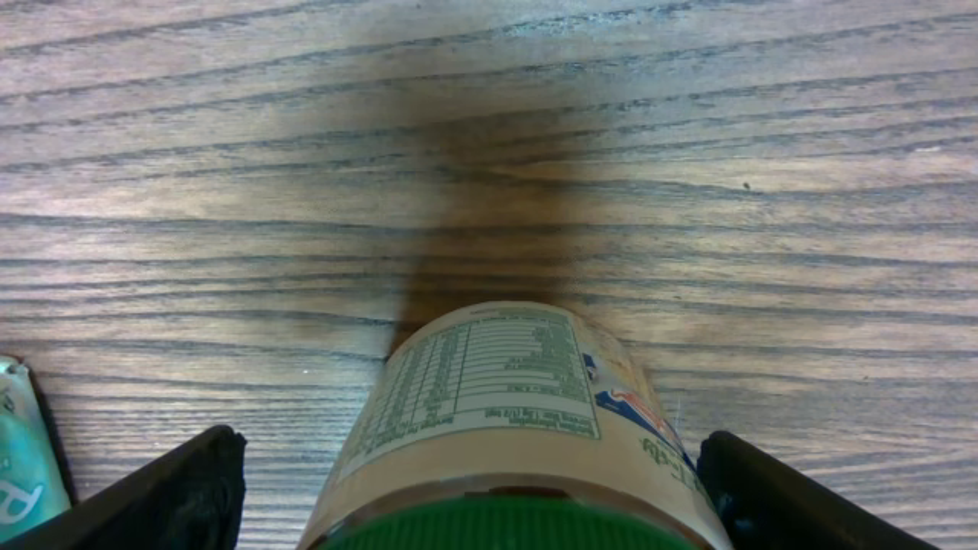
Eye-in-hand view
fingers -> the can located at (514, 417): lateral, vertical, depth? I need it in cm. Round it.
0 centimetres right / 2 centimetres up / 2 centimetres back
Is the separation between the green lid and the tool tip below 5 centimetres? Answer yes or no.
yes
